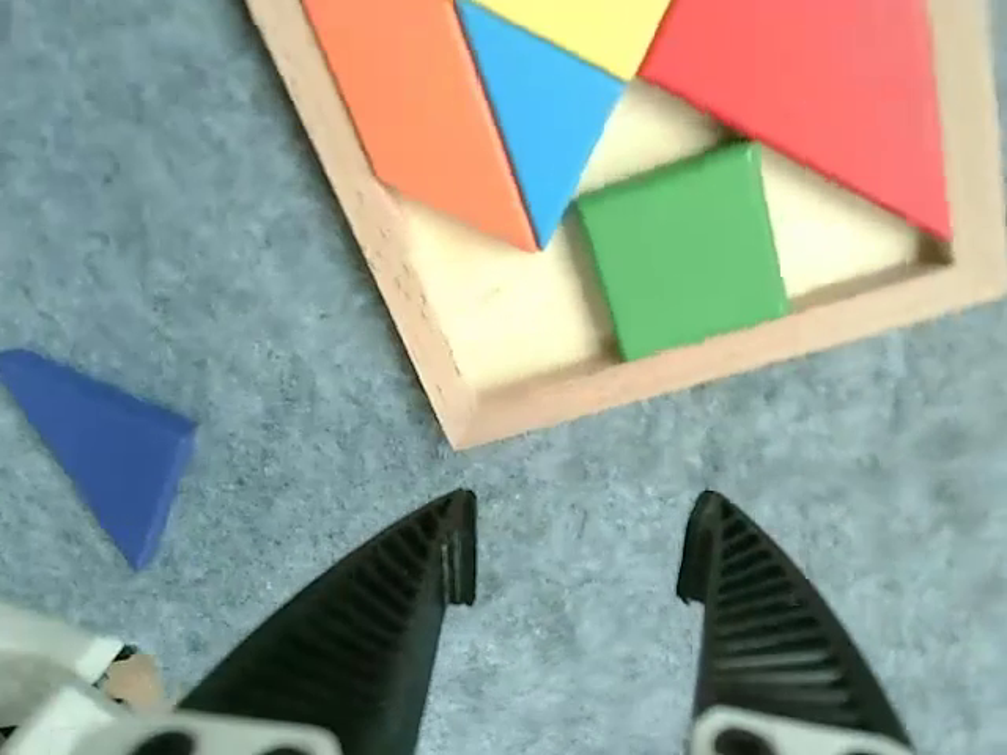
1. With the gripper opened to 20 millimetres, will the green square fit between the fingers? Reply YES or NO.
NO
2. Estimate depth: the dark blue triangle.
169 millimetres
